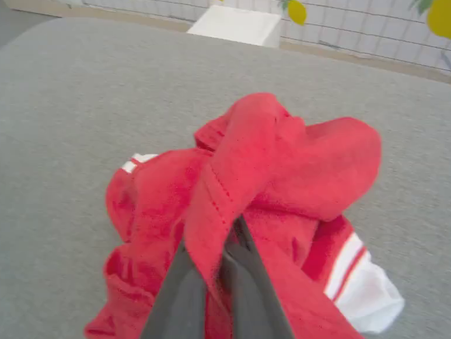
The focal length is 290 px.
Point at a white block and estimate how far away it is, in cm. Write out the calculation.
Position in the image: (245, 26)
Edge pixels: (198, 19), (280, 31)
Size in pixels = √((280 - 198)² + (31 - 19)²) = 83 px
True size ≈ 23.7 cm
Distance from the camera = focal length × true size / size in pixels = 290 × 23.7 / 83 = 82.8 cm
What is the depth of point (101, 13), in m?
1.095
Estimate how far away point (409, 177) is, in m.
0.226
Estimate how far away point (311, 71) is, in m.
0.318
